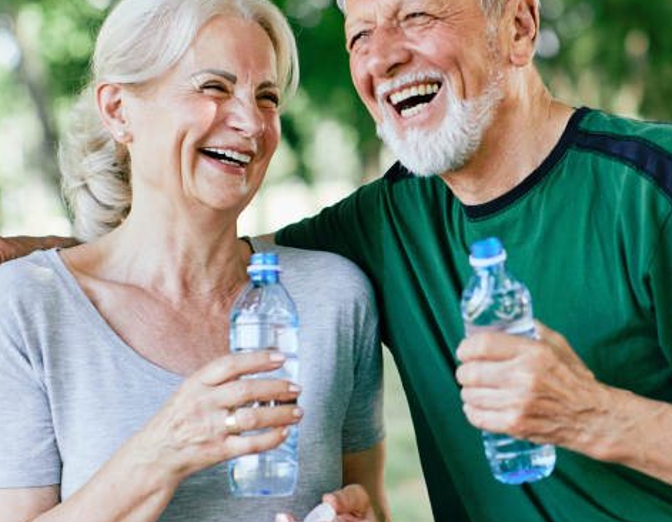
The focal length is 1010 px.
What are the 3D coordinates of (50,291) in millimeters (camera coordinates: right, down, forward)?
(-713, 76, 2579)

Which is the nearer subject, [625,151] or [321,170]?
[625,151]

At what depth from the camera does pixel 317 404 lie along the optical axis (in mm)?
2704

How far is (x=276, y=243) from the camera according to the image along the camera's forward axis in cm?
340

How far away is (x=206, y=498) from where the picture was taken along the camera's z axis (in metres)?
2.54

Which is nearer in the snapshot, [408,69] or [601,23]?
[408,69]

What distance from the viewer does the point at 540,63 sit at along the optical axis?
853 inches

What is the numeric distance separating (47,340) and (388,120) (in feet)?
3.57

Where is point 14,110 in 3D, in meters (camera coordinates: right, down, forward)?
(-10.82, -5.09, 34.63)

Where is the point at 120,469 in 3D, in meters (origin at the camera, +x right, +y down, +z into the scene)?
(-0.46, 0.45, 2.22)

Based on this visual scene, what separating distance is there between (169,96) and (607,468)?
4.84 ft

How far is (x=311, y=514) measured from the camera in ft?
8.05

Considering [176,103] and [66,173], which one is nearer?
[176,103]

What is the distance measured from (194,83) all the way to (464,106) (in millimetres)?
721

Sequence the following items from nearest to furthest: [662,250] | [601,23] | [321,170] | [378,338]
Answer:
[662,250] → [378,338] → [601,23] → [321,170]

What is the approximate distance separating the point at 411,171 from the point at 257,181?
1.44 feet

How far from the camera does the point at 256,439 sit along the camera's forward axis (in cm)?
210

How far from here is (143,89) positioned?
2.73 meters

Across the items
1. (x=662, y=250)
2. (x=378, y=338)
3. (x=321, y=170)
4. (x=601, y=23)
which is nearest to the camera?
(x=662, y=250)

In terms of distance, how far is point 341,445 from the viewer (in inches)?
113

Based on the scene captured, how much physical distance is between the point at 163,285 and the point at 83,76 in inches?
37.8

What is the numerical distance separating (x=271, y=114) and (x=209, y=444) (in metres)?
1.09

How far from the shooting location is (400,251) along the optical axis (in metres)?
3.00
